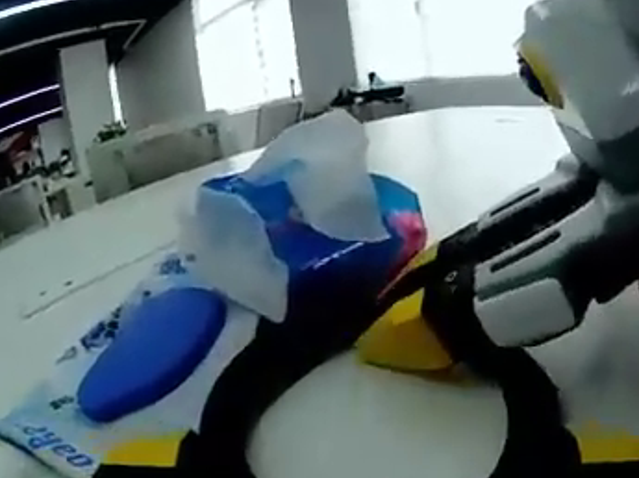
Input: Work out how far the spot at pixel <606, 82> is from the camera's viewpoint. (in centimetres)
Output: About 7.9 centimetres.
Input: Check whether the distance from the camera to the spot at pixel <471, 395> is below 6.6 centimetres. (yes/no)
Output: No.
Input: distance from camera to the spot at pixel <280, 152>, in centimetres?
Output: About 22.4 centimetres.
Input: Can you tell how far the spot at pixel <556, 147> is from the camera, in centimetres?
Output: About 58.4 centimetres.
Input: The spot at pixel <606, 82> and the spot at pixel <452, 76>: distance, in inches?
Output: About 86.8 inches.
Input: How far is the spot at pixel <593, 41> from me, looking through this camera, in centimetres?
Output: About 7.9 centimetres.
